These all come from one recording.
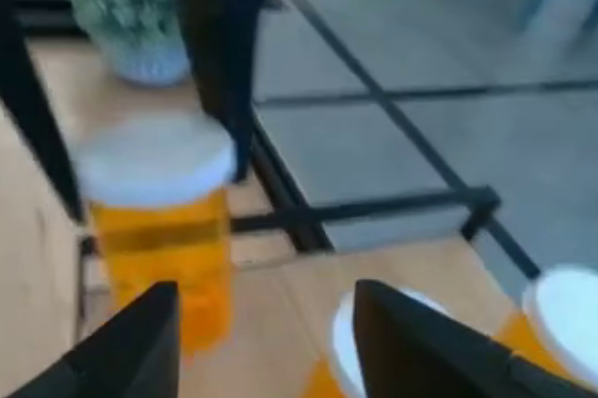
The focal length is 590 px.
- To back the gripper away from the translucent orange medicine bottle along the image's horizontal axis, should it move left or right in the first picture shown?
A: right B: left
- A
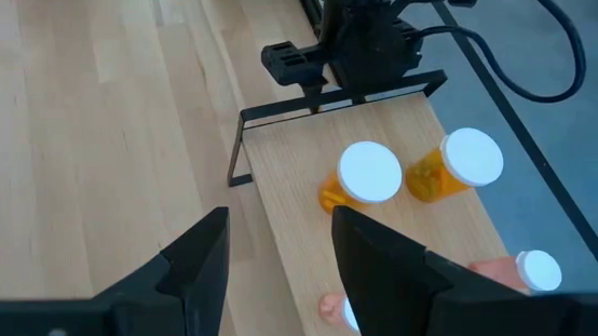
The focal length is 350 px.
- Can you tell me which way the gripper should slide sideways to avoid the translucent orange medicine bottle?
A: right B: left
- B
